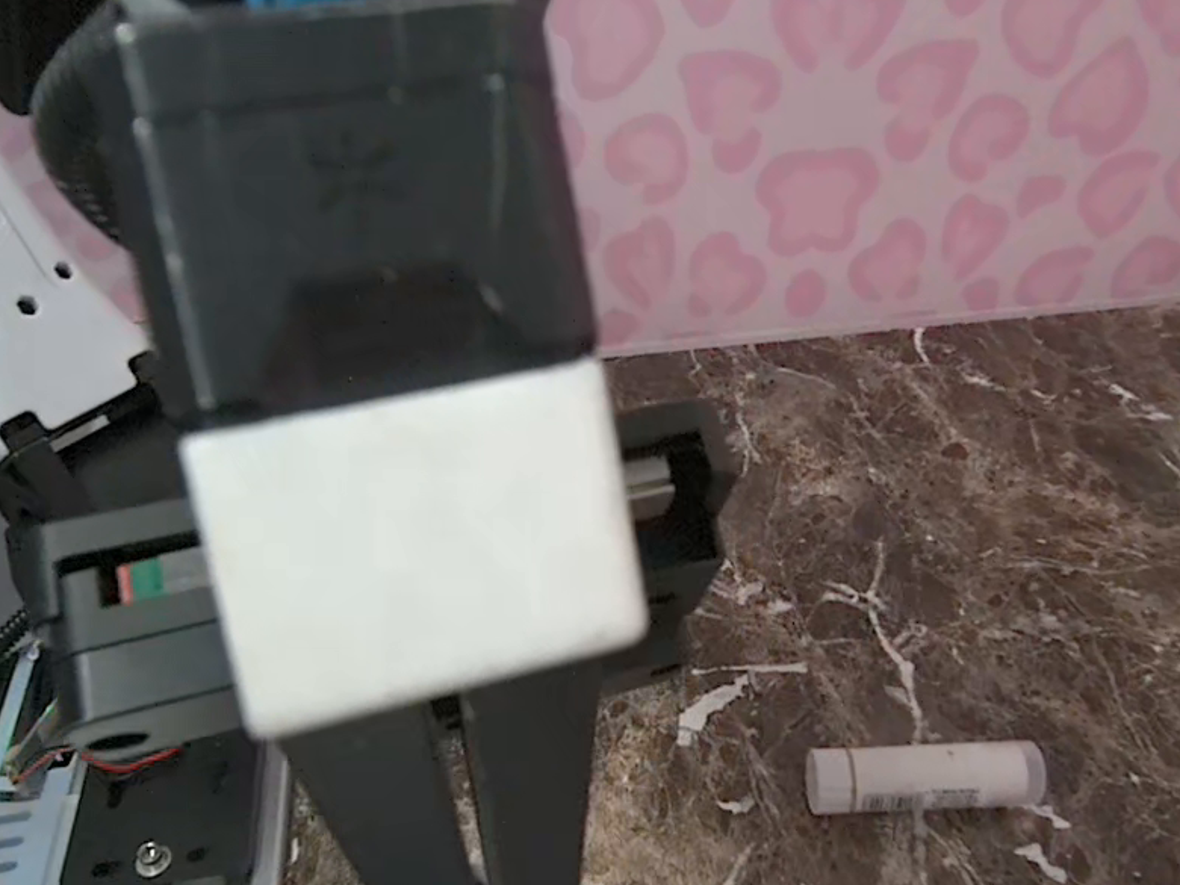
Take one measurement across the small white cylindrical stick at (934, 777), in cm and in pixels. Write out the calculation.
True span ≈ 10.1 cm
Edge pixels: (805, 782), (1045, 773)
Apparent span = √((1045 − 805)² + (782 − 773)²) = 240 px
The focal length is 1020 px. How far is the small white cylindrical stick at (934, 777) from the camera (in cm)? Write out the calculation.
Depth = focal length × true span / apparent span = 1020 × 10.1 / 240 = 42.9 cm
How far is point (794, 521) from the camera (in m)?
0.56
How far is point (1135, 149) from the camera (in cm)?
74.7
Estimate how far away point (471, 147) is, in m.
0.07
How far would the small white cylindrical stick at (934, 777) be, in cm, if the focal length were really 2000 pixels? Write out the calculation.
Depth = focal length × true span / apparent span = 2000 × 10.1 / 240 = 84.2 cm
